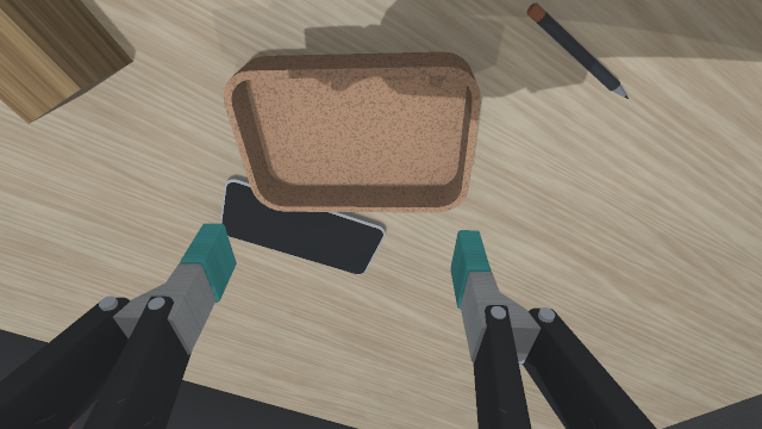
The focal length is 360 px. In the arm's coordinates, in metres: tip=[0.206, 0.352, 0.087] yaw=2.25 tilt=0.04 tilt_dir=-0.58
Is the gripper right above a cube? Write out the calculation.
Cube: pixel (52, 55)
Spot straight below the gripper: (371, 103)
Gap right in the image ≈ -0.182 m
Gap up in the image ≈ 0.042 m
Image right, in the arm's axes = (cos(yaw), sin(yaw)) = (cos(2.25), sin(2.25)) = (-0.628, 0.778)
Image up, in the arm's axes = (-sin(yaw), cos(yaw)) = (-0.778, -0.628)
Move = gap right × image right + gap up × image up = -0.182 × (-0.628, 0.778) + 0.042 × (-0.778, -0.628) = (0.082, -0.168) m
Target = tip + move = (0.206, 0.352) + (0.082, -0.168) = (0.288, 0.184) m
Distance to move = √(0.082² + (-0.168)²) = 0.187 m
Lined up (within 0.02 m)? 0.187 ≥ 0.02, so no
